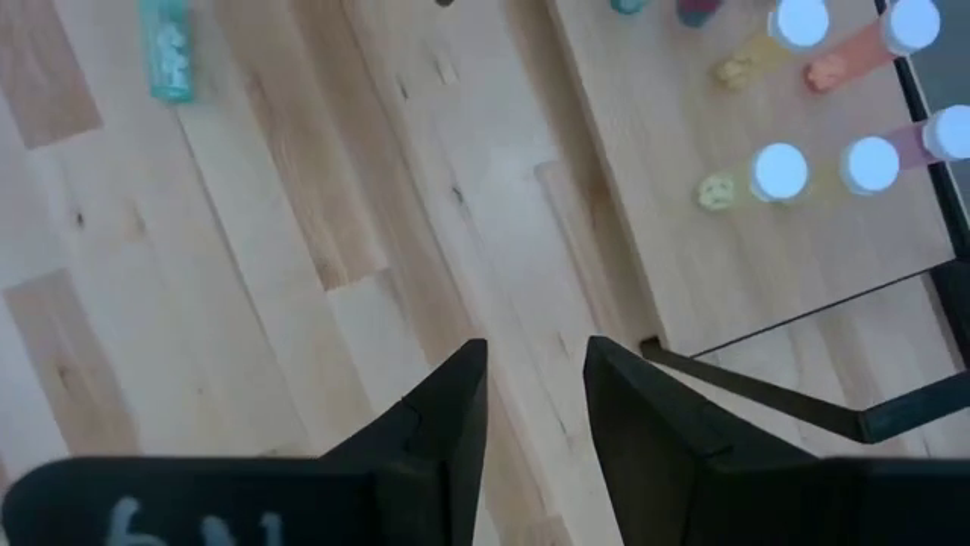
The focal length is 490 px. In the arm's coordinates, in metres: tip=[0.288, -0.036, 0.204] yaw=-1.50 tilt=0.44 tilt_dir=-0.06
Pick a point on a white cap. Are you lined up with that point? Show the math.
White cap: at (779, 166)
Going straight down, the gripper lands at: (486, 327)
Error right in the image ≈ 0.132 m
Error up in the image ≈ 0.080 m
Image right, in the arm's axes = (cos(yaw), sin(yaw)) = (cos(-1.50), sin(-1.50)) = (0.071, -0.997)
Image up, in the arm's axes = (-sin(yaw), cos(yaw)) = (0.997, 0.071)
Move = error right * image right + error up * image up = 0.132 * (0.071, -0.997) + 0.080 * (0.997, 0.071) = (0.089, -0.126) m
Target = tip + move = (0.288, -0.036) + (0.089, -0.126) = (0.377, -0.162) m
Distance to move = sqrt(0.089^2 + (-0.126)^2) = 0.154 m
Lined up (within 0.02 m)? 0.154 >= 0.02, so no
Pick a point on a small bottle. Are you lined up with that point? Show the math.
Small bottle: at (901, 32)
Going straight down, the gripper lands at: (486, 327)
Error right in the image ≈ 0.196 m
Error up in the image ≈ 0.149 m
Image right, in the arm's axes = (cos(yaw), sin(yaw)) = (cos(-1.50), sin(-1.50)) = (0.071, -0.997)
Image up, in the arm's axes = (-sin(yaw), cos(yaw)) = (0.997, 0.071)
Move = error right * image right + error up * image up = 0.196 * (0.071, -0.997) + 0.149 * (0.997, 0.071) = (0.162, -0.185) m
Target = tip + move = (0.288, -0.036) + (0.162, -0.185) = (0.450, -0.221) m
Distance to move = sqrt(0.162^2 + (-0.185)^2) = 0.246 m
Lined up (within 0.02 m)? 0.246 >= 0.02, so no
